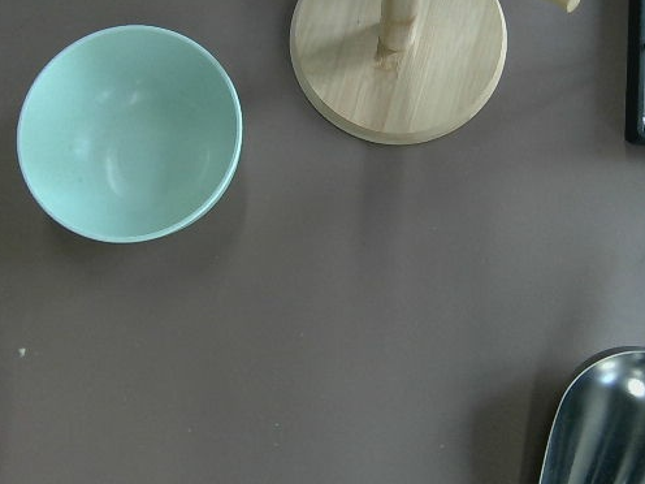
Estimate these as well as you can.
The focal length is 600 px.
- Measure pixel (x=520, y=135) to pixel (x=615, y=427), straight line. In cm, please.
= 19.3
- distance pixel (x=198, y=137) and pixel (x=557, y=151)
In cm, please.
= 24.2
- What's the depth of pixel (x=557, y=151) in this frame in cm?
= 40.1
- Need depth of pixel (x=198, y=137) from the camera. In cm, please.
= 40.2
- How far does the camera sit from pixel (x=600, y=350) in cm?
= 38.4
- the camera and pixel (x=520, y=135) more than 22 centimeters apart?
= Yes
